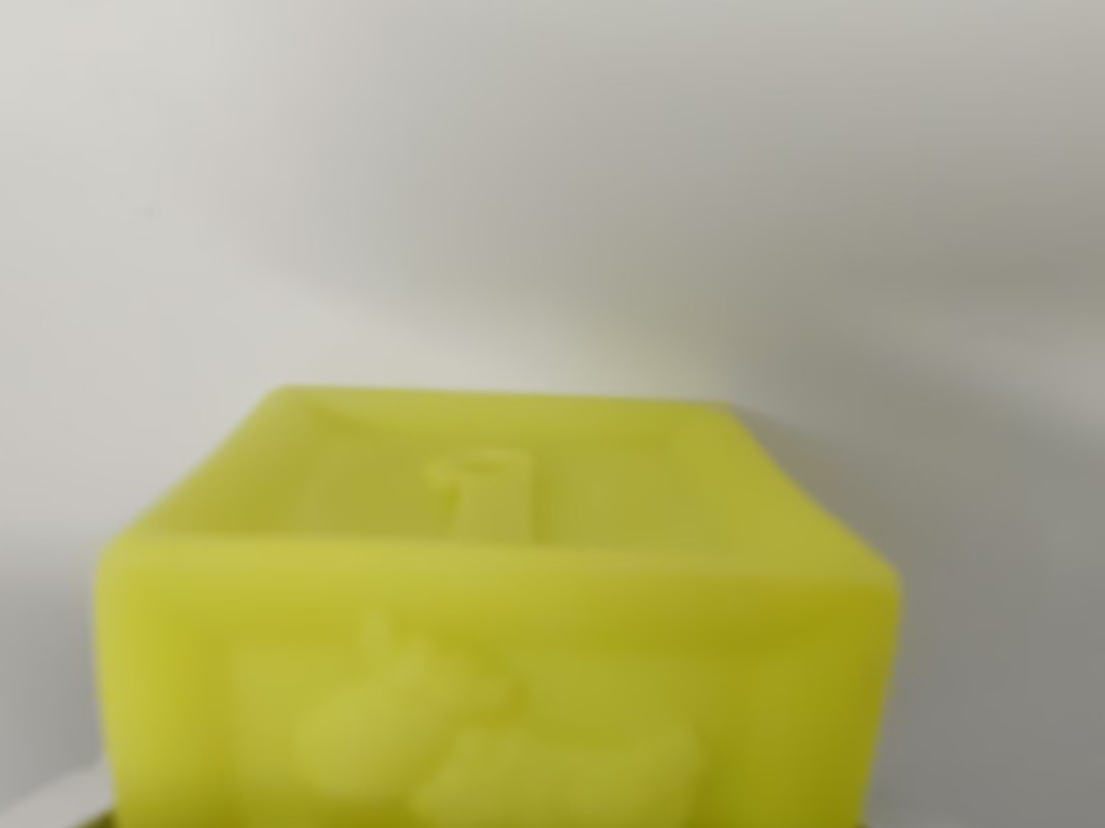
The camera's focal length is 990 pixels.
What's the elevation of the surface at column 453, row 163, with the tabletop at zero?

0.0 inches.

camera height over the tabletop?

4.4 inches.

